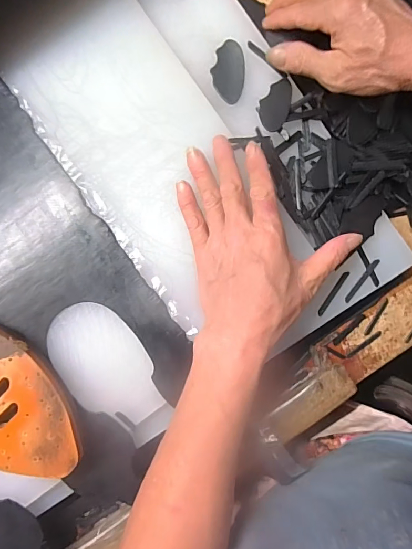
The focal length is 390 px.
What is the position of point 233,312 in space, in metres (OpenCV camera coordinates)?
(0.021, 0.030, 0.305)

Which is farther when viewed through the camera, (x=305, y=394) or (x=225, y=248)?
(x=305, y=394)

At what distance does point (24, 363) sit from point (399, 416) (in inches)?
15.39

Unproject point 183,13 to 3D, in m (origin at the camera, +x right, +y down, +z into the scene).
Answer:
(-0.021, -0.246, 0.362)

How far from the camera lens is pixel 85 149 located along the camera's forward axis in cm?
35.0

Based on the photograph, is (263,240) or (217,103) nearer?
(263,240)

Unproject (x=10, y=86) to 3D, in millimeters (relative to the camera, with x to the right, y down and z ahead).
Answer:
(-178, -172, 351)

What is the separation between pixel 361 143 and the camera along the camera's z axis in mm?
355

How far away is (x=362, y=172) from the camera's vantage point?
1.134 feet

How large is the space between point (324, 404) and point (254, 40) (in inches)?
13.83

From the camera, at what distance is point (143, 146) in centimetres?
35.1

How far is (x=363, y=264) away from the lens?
1.175ft

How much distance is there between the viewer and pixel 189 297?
347 millimetres

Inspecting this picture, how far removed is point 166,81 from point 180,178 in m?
0.091

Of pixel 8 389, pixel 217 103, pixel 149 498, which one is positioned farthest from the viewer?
pixel 217 103

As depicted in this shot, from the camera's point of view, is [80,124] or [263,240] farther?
[80,124]

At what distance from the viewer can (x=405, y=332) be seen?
390mm

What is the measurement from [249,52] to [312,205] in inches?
6.12

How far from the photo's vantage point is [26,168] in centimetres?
34.8

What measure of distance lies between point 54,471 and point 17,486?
2.54 inches

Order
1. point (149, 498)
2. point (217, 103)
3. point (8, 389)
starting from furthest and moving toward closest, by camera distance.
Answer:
point (217, 103) > point (8, 389) > point (149, 498)

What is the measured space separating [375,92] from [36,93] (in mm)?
299

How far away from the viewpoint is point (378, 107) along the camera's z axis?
352 millimetres
